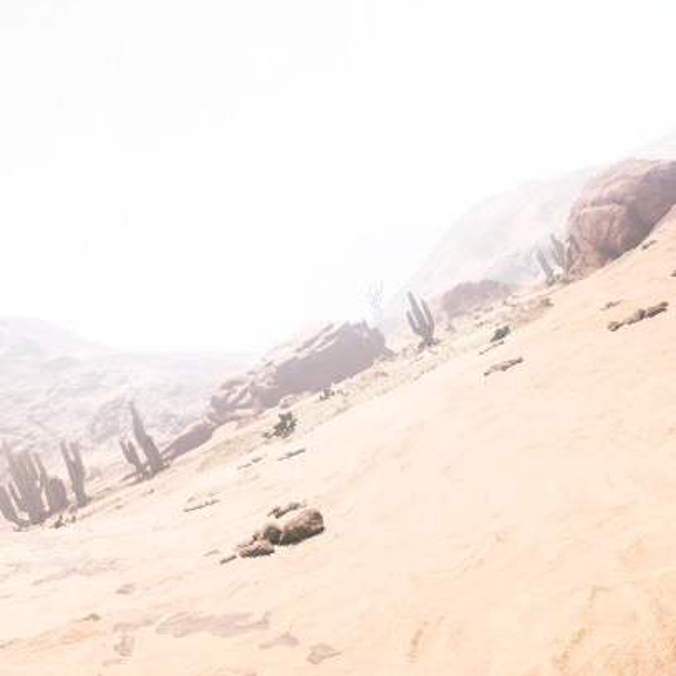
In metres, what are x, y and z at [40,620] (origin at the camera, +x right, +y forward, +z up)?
(-1.51, 3.02, -1.44)

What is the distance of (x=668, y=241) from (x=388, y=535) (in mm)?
10964

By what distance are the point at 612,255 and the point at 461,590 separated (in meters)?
25.1

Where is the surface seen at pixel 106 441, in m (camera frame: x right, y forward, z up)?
(-26.51, 65.69, -11.74)

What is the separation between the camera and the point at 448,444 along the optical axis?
5053mm

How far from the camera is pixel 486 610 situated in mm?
1922

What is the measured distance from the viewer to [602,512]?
2.35 metres

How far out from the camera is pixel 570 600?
1.74m

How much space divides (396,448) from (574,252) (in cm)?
2463

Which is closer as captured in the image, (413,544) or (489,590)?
(489,590)

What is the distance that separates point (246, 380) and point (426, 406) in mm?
34874

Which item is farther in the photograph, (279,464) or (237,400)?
(237,400)

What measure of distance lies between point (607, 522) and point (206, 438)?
3613 centimetres

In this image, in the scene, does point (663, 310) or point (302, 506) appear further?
point (663, 310)

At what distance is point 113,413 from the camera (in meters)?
68.6

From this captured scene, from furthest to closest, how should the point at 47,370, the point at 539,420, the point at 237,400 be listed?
the point at 47,370 > the point at 237,400 > the point at 539,420

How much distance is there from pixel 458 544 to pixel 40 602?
2.47 meters

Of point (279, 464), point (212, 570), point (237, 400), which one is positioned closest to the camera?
point (212, 570)

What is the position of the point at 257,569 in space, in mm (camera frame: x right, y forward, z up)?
(-464, 3383, -1377)

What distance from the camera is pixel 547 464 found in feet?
11.1

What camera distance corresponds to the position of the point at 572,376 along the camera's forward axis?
5423 mm

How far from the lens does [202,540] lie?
490cm

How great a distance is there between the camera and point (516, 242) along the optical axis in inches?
2992
